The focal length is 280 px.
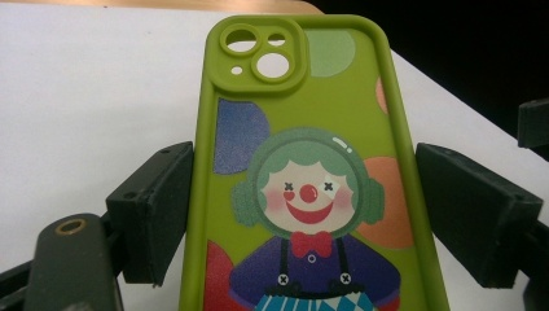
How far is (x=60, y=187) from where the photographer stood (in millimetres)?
151

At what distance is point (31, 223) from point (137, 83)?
0.128 m

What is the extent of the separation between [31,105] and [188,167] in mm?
167

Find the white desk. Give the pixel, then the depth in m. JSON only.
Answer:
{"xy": [97, 97], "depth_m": 0.202}

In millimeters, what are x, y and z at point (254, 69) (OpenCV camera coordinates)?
(-7, -30, 98)

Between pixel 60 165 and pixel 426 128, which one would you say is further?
pixel 426 128

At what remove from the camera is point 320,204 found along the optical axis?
0.269 ft

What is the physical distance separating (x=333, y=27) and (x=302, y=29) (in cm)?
1.2

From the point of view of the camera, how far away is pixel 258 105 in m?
0.095

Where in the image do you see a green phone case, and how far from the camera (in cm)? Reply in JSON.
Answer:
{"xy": [304, 149], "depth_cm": 8.9}

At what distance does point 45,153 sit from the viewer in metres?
0.162

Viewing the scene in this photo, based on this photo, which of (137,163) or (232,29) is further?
(137,163)

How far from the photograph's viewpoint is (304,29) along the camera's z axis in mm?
109

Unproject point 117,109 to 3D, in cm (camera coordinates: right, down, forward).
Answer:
(-11.3, -3.3, 20.0)

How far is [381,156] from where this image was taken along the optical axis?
8.8 cm

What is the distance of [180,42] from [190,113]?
0.107m

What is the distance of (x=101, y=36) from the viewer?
0.821 feet

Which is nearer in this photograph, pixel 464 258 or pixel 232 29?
pixel 464 258

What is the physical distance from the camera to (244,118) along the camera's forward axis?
9.3 centimetres
